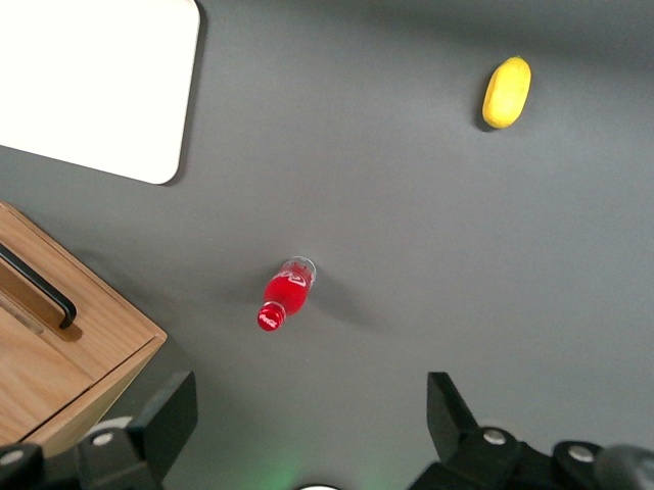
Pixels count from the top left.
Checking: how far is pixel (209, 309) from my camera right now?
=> It's roughly 25.1in from the lens.
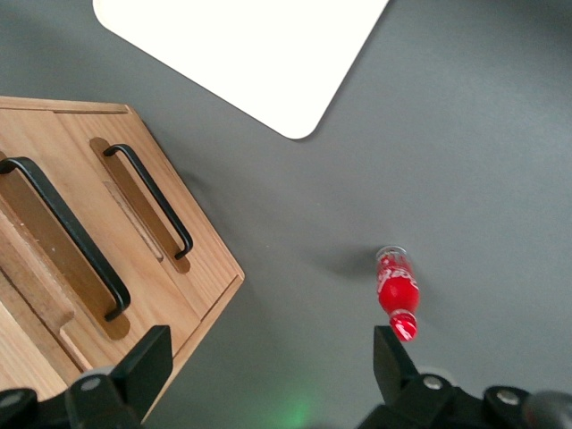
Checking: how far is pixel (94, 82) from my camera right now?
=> It's roughly 21.9in from the lens.
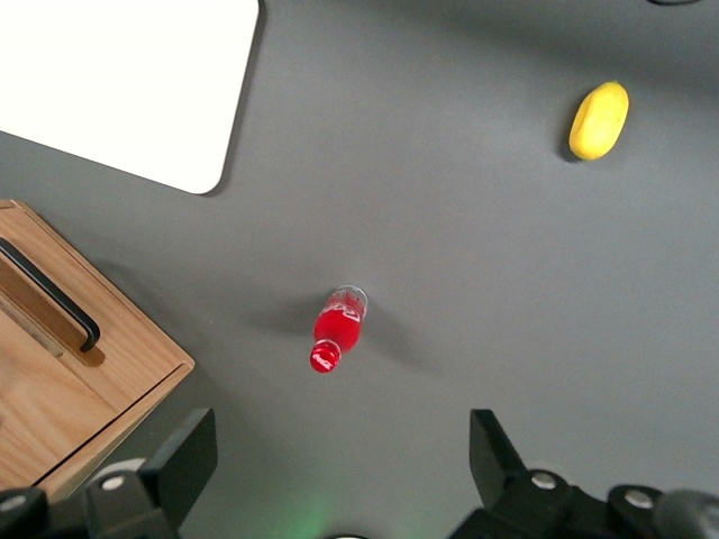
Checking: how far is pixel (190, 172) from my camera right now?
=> It's roughly 22.6in from the lens.
